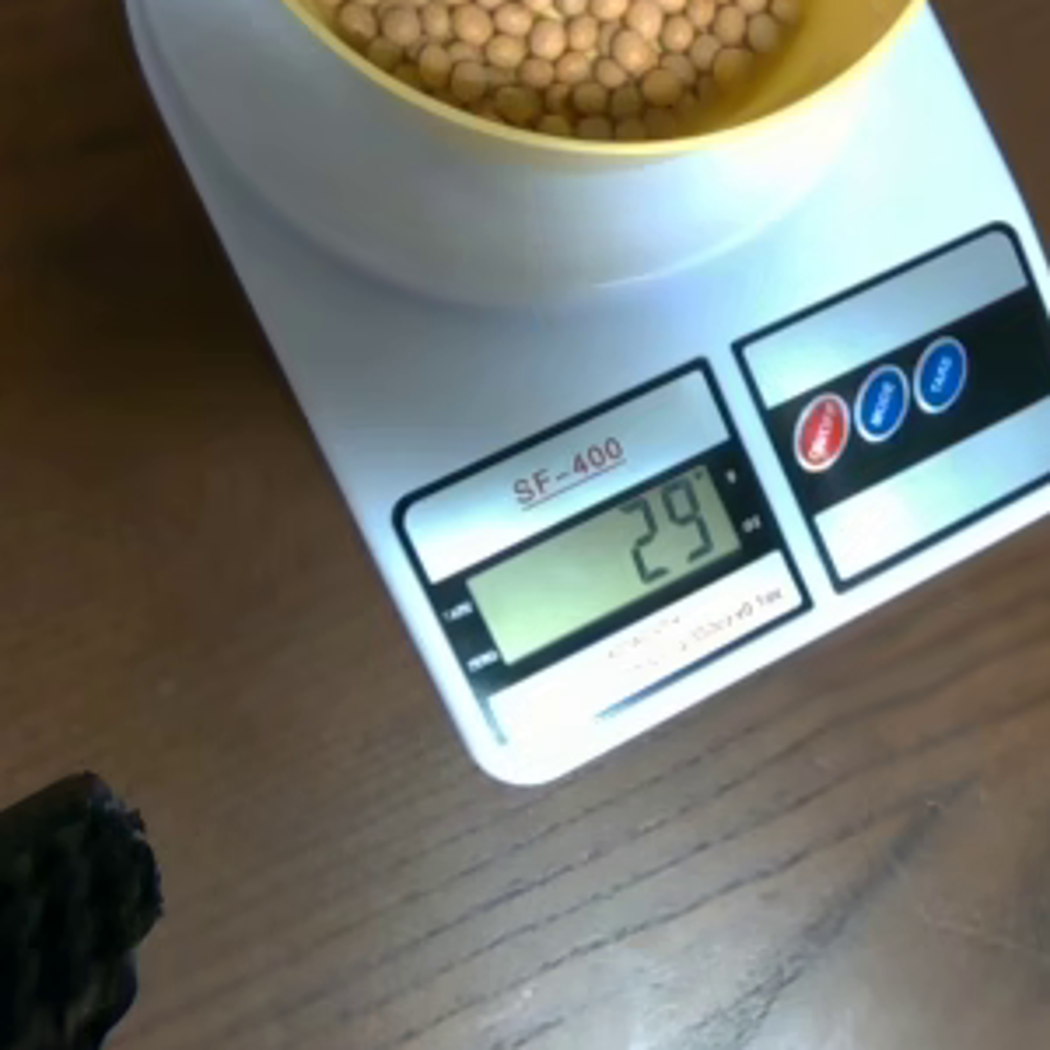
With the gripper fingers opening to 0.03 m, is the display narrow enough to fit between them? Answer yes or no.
yes
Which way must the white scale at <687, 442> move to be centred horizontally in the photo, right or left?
left
